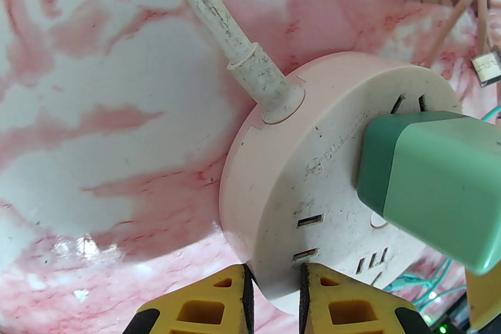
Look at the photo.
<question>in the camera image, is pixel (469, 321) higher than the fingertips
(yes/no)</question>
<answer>No</answer>
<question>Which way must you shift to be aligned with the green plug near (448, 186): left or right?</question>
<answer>Right</answer>
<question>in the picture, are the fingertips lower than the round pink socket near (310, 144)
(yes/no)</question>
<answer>Yes</answer>
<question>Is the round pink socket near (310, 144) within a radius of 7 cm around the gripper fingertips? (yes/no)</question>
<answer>Yes</answer>
